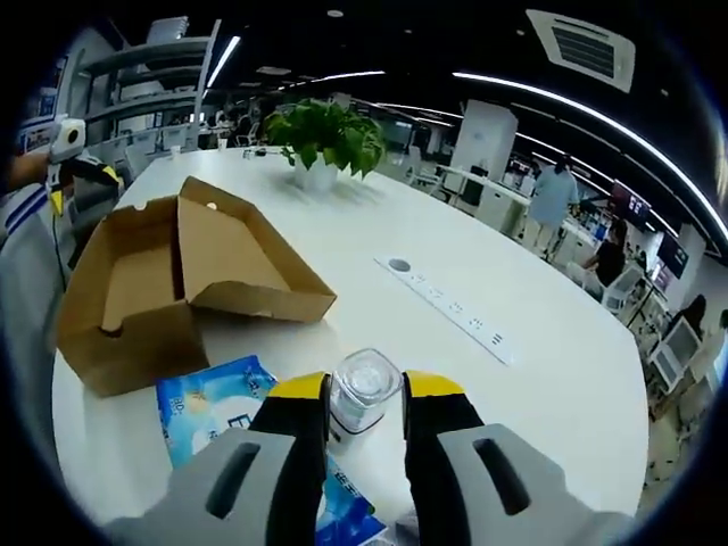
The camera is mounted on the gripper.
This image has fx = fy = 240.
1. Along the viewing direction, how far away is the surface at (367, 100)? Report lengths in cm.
533.9 centimetres
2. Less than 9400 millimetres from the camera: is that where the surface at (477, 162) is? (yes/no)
Yes
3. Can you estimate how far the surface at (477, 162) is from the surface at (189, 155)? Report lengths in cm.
535.0 centimetres
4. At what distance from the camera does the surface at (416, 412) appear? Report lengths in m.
0.073 metres
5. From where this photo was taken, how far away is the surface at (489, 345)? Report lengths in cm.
29.7 centimetres
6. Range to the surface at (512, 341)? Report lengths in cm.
30.9 centimetres
